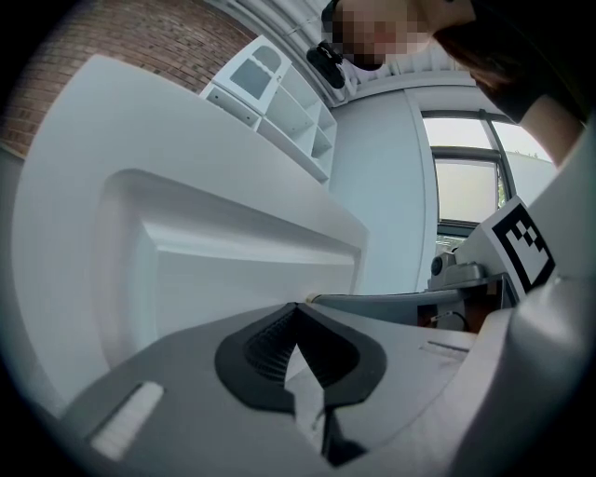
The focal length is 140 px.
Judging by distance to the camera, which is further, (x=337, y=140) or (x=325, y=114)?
(x=337, y=140)

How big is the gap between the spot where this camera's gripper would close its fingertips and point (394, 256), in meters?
1.134

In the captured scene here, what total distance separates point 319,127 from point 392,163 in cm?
78.4

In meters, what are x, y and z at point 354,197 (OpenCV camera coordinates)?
(0.533, -0.354, 1.242)

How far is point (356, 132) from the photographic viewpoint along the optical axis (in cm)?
134.7

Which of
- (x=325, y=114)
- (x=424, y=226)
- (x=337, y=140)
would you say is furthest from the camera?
(x=337, y=140)

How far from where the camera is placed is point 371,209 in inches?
44.65

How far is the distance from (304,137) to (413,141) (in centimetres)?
108.1

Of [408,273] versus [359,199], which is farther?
[359,199]

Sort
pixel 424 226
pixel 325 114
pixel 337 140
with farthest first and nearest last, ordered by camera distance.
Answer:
pixel 337 140, pixel 325 114, pixel 424 226

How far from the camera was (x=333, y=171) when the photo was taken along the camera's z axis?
55.84 inches

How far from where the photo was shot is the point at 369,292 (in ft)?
3.321

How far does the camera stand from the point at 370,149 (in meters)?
1.221

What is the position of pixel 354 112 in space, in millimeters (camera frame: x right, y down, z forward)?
(745, -1622, 1414)

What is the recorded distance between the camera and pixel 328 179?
3.619 feet

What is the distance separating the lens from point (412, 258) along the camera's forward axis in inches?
34.55

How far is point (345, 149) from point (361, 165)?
317mm

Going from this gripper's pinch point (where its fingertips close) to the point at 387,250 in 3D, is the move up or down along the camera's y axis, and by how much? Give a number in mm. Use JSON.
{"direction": "down", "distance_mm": 63}

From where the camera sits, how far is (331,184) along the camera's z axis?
1405mm

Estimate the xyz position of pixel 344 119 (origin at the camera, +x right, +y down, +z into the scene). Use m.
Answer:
(0.610, -1.523, 1.483)

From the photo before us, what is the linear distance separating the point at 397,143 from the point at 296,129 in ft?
3.268

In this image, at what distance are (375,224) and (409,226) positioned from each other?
272mm

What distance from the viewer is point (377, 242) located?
1.057 metres

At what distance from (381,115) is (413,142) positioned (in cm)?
57.0

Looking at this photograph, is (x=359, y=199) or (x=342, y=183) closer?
(x=359, y=199)

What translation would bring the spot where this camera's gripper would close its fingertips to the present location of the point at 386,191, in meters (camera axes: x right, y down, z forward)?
(0.766, -0.440, 0.971)
